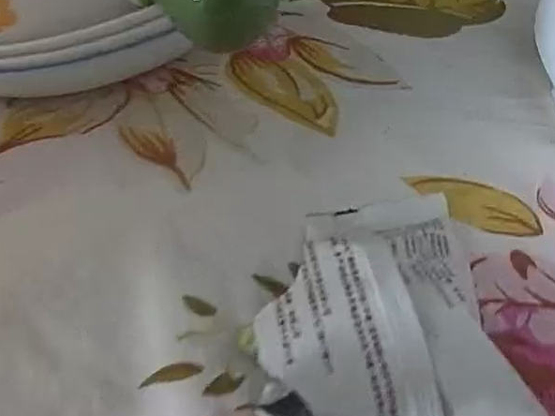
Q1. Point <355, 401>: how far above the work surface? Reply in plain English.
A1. It's 0.7 inches up.

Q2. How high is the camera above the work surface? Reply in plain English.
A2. It's 6.1 inches up.

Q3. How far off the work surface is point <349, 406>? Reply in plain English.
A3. Its height is 0.7 inches.

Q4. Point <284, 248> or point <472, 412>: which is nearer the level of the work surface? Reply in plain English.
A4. Point <284, 248> is lower.

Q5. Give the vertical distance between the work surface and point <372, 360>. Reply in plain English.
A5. It's 0.8 inches up.

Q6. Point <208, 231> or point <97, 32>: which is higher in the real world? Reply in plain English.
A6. Point <97, 32> is higher.

